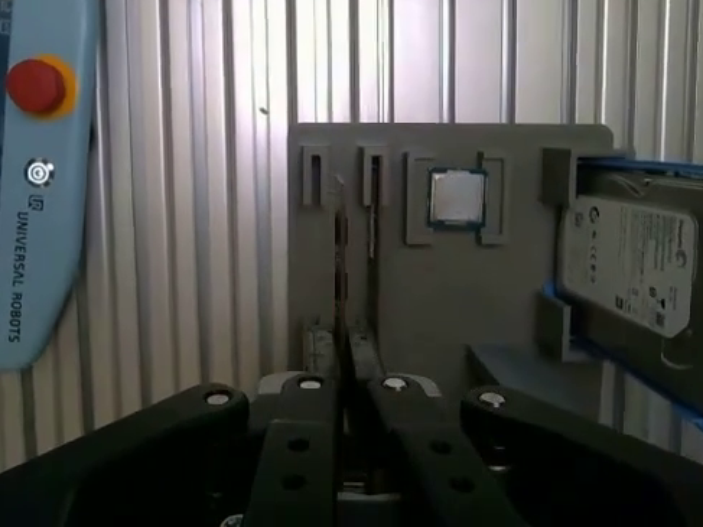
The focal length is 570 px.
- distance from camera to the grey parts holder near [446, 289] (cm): 36.6
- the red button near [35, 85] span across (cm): 3.0
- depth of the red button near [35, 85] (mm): 307
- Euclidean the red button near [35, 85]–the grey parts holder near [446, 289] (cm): 27.3
